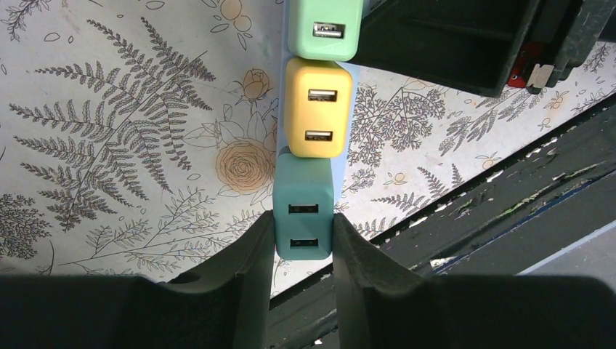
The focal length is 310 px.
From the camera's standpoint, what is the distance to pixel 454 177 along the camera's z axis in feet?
0.81

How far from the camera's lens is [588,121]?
24.1 cm

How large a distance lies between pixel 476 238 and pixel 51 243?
34.1cm

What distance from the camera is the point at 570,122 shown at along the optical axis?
0.794 ft

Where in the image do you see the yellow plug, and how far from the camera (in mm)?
(314, 116), 136 mm

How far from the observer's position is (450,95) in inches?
8.56

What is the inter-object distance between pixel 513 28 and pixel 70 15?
21.8cm

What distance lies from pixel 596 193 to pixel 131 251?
390 mm

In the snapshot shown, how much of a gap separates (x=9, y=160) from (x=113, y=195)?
62 millimetres

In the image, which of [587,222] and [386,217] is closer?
[386,217]

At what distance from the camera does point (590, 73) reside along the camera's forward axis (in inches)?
8.83

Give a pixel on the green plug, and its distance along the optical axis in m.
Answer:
[325, 29], 0.121 m

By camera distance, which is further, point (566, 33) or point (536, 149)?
point (536, 149)

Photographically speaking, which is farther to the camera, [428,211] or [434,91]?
[428,211]

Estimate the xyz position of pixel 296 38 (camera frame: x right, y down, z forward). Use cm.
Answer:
(-0.5, -5.5, 12.2)

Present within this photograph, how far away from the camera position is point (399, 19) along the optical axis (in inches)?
5.68

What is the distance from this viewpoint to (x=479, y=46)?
13.2 centimetres

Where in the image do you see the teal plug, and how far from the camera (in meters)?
(304,193), 0.126 meters

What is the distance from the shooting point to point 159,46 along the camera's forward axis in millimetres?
180

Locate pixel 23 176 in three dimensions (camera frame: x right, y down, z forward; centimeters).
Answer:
(-18.6, -0.1, 20.1)
